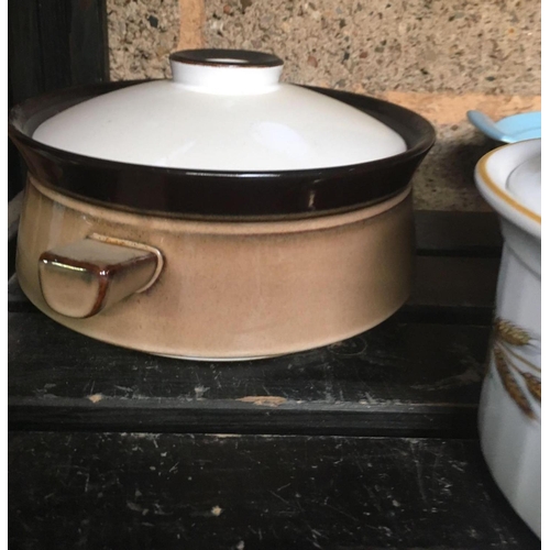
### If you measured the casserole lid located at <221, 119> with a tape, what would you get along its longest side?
0.195 metres

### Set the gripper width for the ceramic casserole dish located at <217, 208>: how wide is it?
0.200 metres

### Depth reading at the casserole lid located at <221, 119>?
0.535 metres

